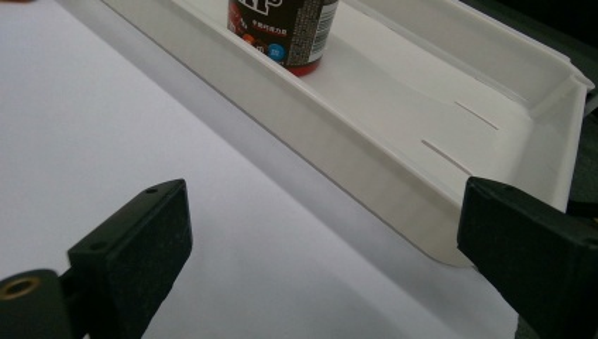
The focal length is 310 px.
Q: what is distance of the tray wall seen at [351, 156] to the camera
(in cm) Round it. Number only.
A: 14
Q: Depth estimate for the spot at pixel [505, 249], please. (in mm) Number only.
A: 74
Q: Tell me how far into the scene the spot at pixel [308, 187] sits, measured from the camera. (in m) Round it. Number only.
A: 0.15
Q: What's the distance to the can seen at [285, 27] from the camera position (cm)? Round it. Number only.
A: 17
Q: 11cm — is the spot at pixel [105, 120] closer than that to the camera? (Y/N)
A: N
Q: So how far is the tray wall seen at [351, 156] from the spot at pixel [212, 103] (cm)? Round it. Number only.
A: 8
